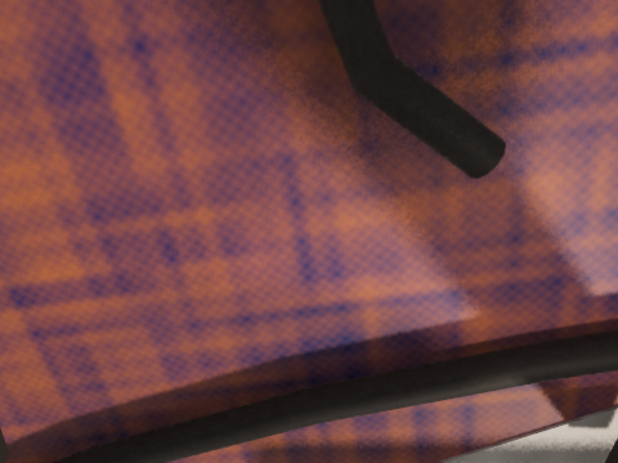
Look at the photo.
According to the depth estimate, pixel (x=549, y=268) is 87 mm from the camera.
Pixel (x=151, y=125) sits 73 mm from the camera.
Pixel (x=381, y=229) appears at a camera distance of 83 mm.
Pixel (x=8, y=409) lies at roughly 101 mm from the camera.
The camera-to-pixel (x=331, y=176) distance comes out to 78 mm.
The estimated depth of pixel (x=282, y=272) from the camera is 86 mm.
